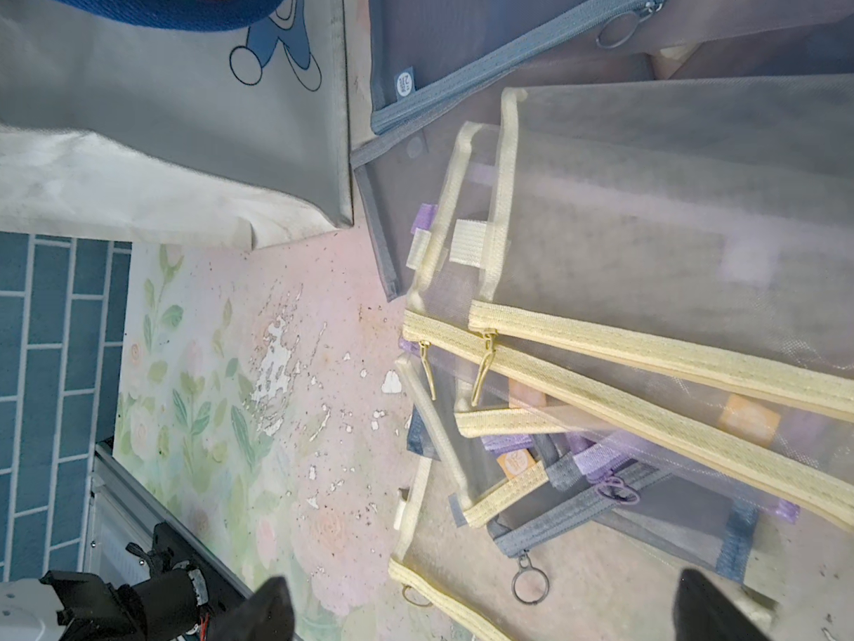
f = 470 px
Q: is the canvas bag near 119,127 on the gripper's right side
Return a boolean.
A: False
Q: How far does the TCP still need to travel forward to reach the level of the canvas bag near 119,127? Reply in plain English.
A: 8.8 inches.
Q: Self-check: in my camera frame, up or down to aim at the canvas bag near 119,127? Reply in plain English.
A: Up in the wrist-cam view.
